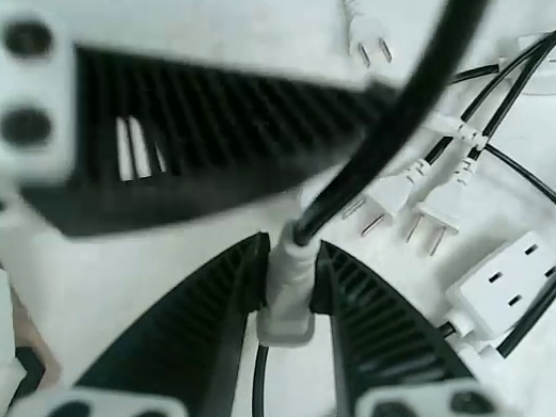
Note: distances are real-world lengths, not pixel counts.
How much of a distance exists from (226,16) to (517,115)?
0.187 metres

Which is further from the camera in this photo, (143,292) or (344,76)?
(344,76)

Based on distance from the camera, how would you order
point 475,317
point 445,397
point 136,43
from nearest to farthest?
1. point 445,397
2. point 475,317
3. point 136,43

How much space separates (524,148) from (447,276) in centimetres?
8.8

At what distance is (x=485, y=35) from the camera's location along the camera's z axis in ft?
0.948

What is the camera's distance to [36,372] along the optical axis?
215 millimetres

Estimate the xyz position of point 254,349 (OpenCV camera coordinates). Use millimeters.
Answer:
(-10, 63, 219)

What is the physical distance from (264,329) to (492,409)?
69 millimetres

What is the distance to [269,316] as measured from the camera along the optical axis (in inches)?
5.14

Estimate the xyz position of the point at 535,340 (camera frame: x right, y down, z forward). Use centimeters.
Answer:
(11.6, 6.0, 21.3)

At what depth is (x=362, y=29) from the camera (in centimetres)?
29.5

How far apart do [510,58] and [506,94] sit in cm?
3.5

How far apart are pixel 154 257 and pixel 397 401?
18.1 cm

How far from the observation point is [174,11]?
0.311m

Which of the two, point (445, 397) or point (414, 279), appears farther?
point (414, 279)

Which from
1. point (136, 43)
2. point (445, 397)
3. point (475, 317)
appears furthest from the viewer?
point (136, 43)

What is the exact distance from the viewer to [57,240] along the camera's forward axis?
0.246 m

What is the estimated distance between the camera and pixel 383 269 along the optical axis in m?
0.229

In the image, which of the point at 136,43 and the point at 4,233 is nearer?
the point at 4,233

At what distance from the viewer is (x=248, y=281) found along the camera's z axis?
0.122 meters

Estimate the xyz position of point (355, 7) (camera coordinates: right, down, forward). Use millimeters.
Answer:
(50, -129, 304)

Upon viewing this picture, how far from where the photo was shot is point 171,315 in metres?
0.104

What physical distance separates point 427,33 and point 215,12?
0.443ft
